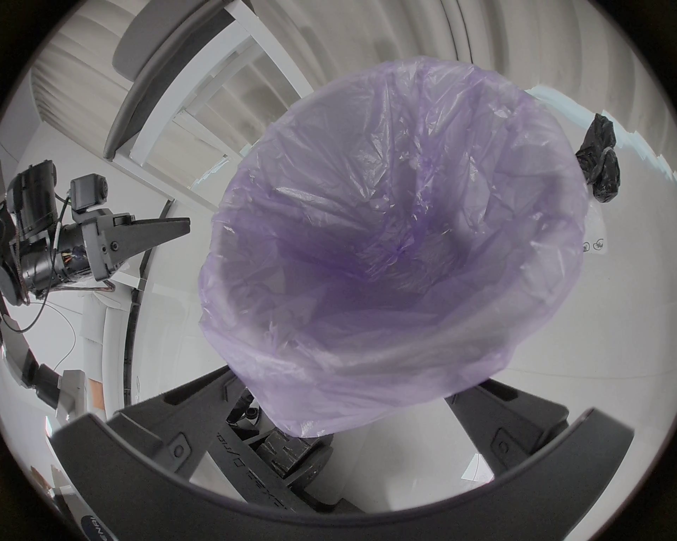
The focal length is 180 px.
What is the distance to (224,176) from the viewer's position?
938 millimetres

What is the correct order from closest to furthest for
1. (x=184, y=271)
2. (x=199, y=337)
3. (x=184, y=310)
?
(x=199, y=337) < (x=184, y=310) < (x=184, y=271)

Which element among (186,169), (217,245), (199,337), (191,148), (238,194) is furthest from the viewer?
(186,169)

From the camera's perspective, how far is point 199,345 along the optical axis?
508mm

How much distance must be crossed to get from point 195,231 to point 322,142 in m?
1.086

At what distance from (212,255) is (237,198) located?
0.059m

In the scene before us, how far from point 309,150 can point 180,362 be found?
0.885 meters

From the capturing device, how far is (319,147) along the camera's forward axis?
0.150 metres

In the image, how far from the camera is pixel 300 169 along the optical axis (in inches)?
5.89

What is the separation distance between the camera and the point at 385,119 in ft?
0.451

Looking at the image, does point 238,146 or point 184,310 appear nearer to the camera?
point 184,310

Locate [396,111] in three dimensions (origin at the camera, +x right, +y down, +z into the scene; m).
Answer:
(0.053, -0.144, 0.128)

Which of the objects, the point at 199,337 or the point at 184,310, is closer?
the point at 199,337

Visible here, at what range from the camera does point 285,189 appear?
14.7 cm

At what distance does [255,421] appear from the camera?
28.4 centimetres

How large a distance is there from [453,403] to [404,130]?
0.209 m

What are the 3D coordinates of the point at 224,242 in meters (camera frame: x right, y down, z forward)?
(-0.069, -0.017, 0.101)

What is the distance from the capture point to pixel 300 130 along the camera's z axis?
14.4 centimetres

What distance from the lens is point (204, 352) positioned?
0.483 m

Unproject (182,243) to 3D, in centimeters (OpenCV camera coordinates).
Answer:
(-99.1, -16.9, 94.3)

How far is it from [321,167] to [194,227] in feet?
3.791

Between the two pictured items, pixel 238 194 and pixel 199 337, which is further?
pixel 199 337

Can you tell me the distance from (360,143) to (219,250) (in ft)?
0.512
